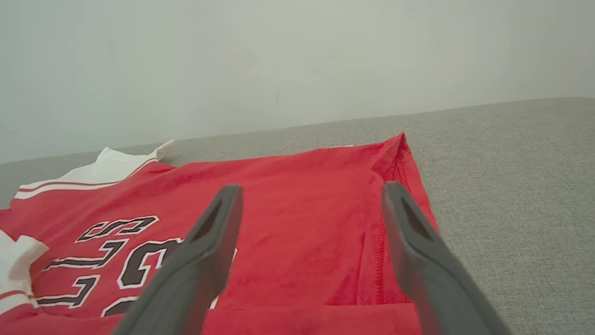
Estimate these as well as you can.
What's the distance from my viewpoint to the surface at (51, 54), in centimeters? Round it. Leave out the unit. 65
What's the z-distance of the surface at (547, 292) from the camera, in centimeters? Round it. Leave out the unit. 18
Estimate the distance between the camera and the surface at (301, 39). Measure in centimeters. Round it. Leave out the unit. 57
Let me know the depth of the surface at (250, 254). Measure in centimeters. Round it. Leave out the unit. 24
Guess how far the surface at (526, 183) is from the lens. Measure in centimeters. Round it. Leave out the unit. 26
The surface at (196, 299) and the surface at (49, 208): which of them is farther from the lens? surface at (49, 208)
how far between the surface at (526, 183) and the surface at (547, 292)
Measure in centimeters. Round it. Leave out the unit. 11
